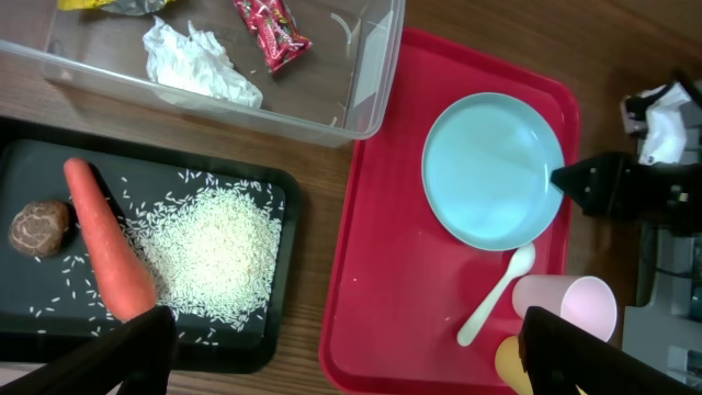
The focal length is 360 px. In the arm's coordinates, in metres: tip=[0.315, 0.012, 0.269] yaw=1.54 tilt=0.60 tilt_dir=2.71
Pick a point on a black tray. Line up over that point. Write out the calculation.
Black tray: pixel (37, 146)
Where the gripper would land: (278, 255)
Offset right in the picture ≈ -0.214 m
Offset up in the picture ≈ 0.096 m
Picture right, in the arm's axes = (cos(yaw), sin(yaw)) = (cos(1.54), sin(1.54)) = (0.031, 1.000)
Picture up, in the arm's axes = (-sin(yaw), cos(yaw)) = (-1.000, 0.031)
Move = offset right × picture right + offset up × picture up = -0.214 × (0.031, 1.000) + 0.096 × (-1.000, 0.031) = (-0.103, -0.211) m
New position = tip + move = (0.315, 0.012) + (-0.103, -0.211) = (0.212, -0.199) m
Length of the move = √((-0.103)² + (-0.211)²) = 0.235 m
Lined up before the move (within 0.02 m)? 0.235 ≥ 0.02, so no
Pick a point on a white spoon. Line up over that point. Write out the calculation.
White spoon: pixel (522, 259)
Where the gripper would land: (278, 255)
Offset right in the picture ≈ 0.293 m
Offset up in the picture ≈ -0.006 m
Picture right, in the arm's axes = (cos(yaw), sin(yaw)) = (cos(1.54), sin(1.54)) = (0.031, 1.000)
Picture up, in the arm's axes = (-sin(yaw), cos(yaw)) = (-1.000, 0.031)
Move = offset right × picture right + offset up × picture up = 0.293 × (0.031, 1.000) + (-0.006) × (-1.000, 0.031) = (0.015, 0.293) m
New position = tip + move = (0.315, 0.012) + (0.015, 0.293) = (0.330, 0.305) m
Length of the move = √(0.015² + 0.293²) = 0.293 m
Lined up before the move (within 0.02 m)? 0.293 ≥ 0.02, so no
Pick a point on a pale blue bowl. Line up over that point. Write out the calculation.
Pale blue bowl: pixel (494, 154)
Where the gripper would land: (278, 255)
Offset right in the picture ≈ 0.258 m
Offset up in the picture ≈ 0.123 m
Picture right, in the arm's axes = (cos(yaw), sin(yaw)) = (cos(1.54), sin(1.54)) = (0.031, 1.000)
Picture up, in the arm's axes = (-sin(yaw), cos(yaw)) = (-1.000, 0.031)
Move = offset right × picture right + offset up × picture up = 0.258 × (0.031, 1.000) + 0.123 × (-1.000, 0.031) = (-0.115, 0.262) m
New position = tip + move = (0.315, 0.012) + (-0.115, 0.262) = (0.200, 0.274) m
Length of the move = √((-0.115)² + 0.262²) = 0.286 m
Lined up before the move (within 0.02 m)? 0.286 ≥ 0.02, so no
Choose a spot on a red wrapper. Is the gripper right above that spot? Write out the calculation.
Red wrapper: pixel (267, 17)
Where the gripper would land: (278, 255)
Offset right in the picture ≈ -0.021 m
Offset up in the picture ≈ 0.235 m
Picture right, in the arm's axes = (cos(yaw), sin(yaw)) = (cos(1.54), sin(1.54)) = (0.031, 1.000)
Picture up, in the arm's axes = (-sin(yaw), cos(yaw)) = (-1.000, 0.031)
Move = offset right × picture right + offset up × picture up = -0.021 × (0.031, 1.000) + 0.235 × (-1.000, 0.031) = (-0.236, -0.014) m
New position = tip + move = (0.315, 0.012) + (-0.236, -0.014) = (0.079, -0.002) m
Length of the move = √((-0.236)² + (-0.014)²) = 0.236 m
Lined up (within 0.02 m)? 0.236 ≥ 0.02, so no
